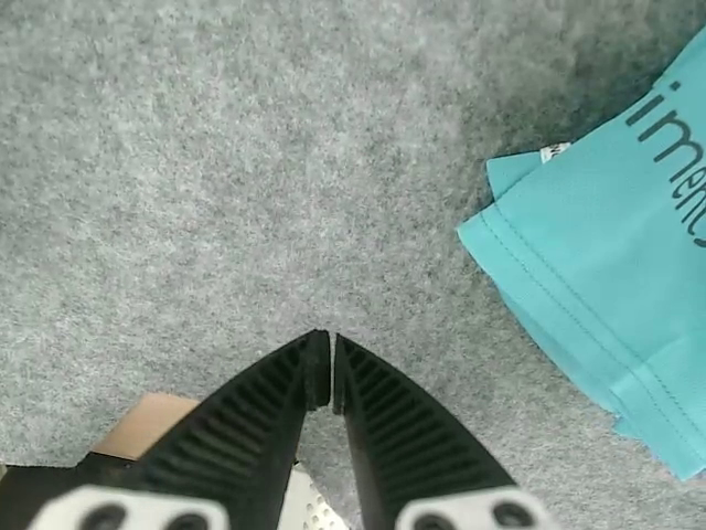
<question>Which one is more distant from the lens: the teal shirt at 618,275 or point 541,405?</question>
<answer>Seen from the camera, of the teal shirt at 618,275 and point 541,405 the further one is point 541,405.</answer>
<question>Depth reading at point 665,343? No need to be exact.</question>
<answer>Point 665,343 lies at roughly 19 centimeters from the camera.</answer>
<question>In this image, which is closer: point 667,298 or point 655,125?</question>
<answer>Between point 667,298 and point 655,125, the one that comes first in depth is point 655,125.</answer>
<question>For this image, determine the depth of point 327,222. No need to be exact.</question>
<answer>The distance between the camera and point 327,222 comes out to 20 centimeters.</answer>
<question>Estimate the true distance between the teal shirt at 618,275 and point 667,298. No need to be exact.</question>
<answer>Going straight from the teal shirt at 618,275 to point 667,298 covers 3 centimeters.</answer>
<question>does point 673,216 exceed 8 centimeters in distance from the camera
Answer yes or no.</question>
<answer>yes</answer>
<question>Work out how far point 526,126 is from the camera's viewpoint. No need to be exact.</question>
<answer>The estimated depth of point 526,126 from the camera is 18 centimeters.</answer>
<question>What is the distance between point 655,125 and point 327,222, measured point to point? No need to be exact.</question>
<answer>The direct distance between point 655,125 and point 327,222 works out to 12 centimeters.</answer>
